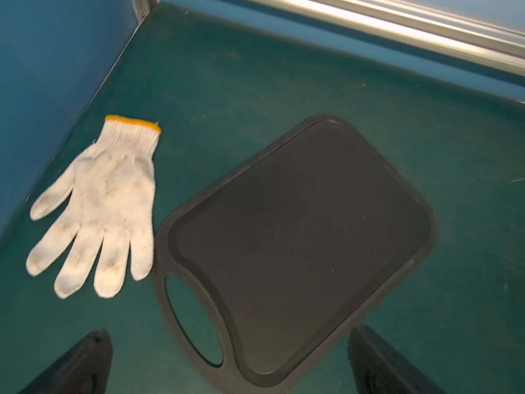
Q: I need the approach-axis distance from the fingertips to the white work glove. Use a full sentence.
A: The approach-axis offset between the TCP and the white work glove is 18.9 cm.
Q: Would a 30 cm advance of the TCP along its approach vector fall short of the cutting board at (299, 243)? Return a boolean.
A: False
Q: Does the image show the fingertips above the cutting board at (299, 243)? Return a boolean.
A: False.
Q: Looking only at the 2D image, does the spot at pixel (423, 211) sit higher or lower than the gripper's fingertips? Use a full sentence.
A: The spot at pixel (423, 211) is higher in the 2D image.
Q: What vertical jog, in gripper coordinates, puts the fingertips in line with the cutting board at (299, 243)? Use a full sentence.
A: The gripper's vertical error to the cutting board at (299, 243), expressed in its own frame, is 9.3 cm down.
